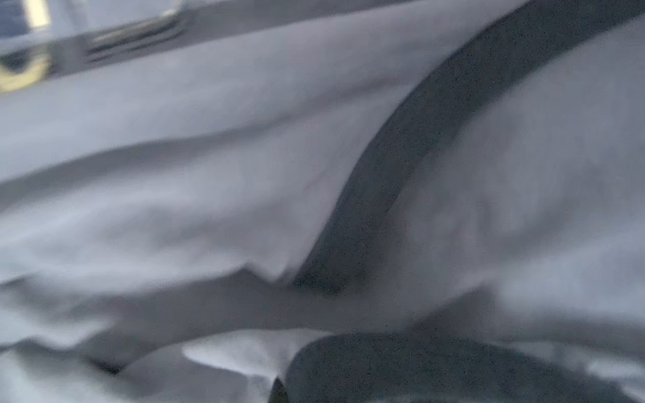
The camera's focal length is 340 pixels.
The estimated depth of the spot at (123,241) from the camera is 12.8 centimetres.
The spot at (56,162) and the spot at (323,400) are 12.6 centimetres apart.
From the lens, the spot at (69,87) is about 11.9 centimetres away.
The camera depth at the spot at (309,17) is 10.6 centimetres.
From the camera, the spot at (105,319) is more distant than the spot at (205,60) by 2.6 centimetres.
Between the spot at (56,162) and the spot at (323,400), the one lying at greater depth is the spot at (56,162).
